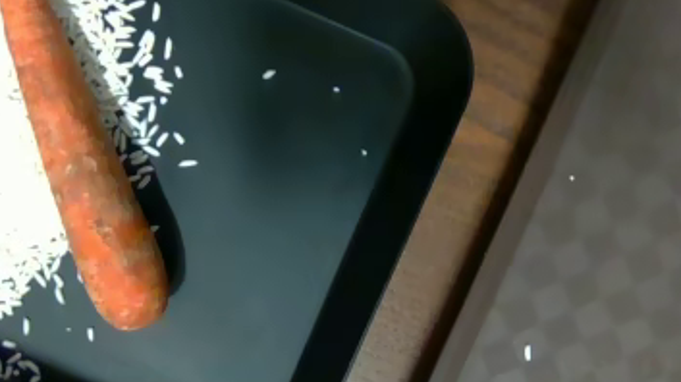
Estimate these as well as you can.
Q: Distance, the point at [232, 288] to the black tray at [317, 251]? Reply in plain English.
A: The point at [232, 288] and the black tray at [317, 251] sit about 34 mm from each other.
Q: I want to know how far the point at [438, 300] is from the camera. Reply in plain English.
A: The point at [438, 300] appears at a camera distance of 235 mm.
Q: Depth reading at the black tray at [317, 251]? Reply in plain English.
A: Looking through the camera, the black tray at [317, 251] is about 228 mm away.
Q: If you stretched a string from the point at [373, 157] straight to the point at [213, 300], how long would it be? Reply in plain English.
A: Taking depth into account, the point at [373, 157] and the point at [213, 300] are 78 mm apart.
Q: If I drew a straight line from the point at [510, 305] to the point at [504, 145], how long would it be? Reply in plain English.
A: A string stretched from the point at [510, 305] to the point at [504, 145] would measure 59 mm.
